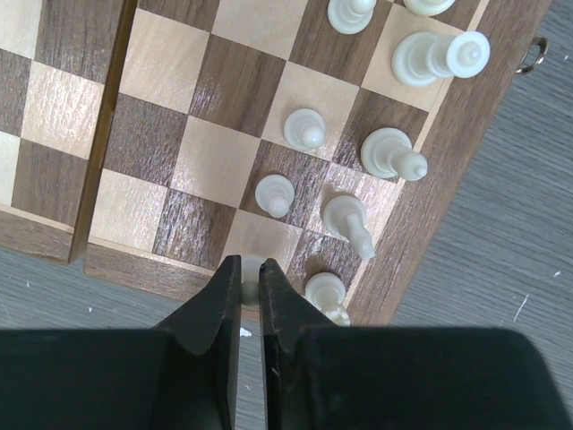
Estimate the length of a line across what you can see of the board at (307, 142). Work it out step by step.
Real size ≈ 14.4 cm
Endpoints: (113, 116), (467, 164)
Size in pixels = sqrt((467 - 113)^2 + (164 - 116)^2) = 357 px
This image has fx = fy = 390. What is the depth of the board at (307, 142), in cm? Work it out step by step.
Distance = focal length * real size / size in pixels = 390 * 14.4 / 357 = 15.7 cm
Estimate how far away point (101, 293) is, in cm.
20.6
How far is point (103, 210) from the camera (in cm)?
16.2
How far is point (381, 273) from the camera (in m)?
0.17
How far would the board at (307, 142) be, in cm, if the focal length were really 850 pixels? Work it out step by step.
Distance = focal length * real size / size in pixels = 850 * 14.4 / 357 = 34.3 cm
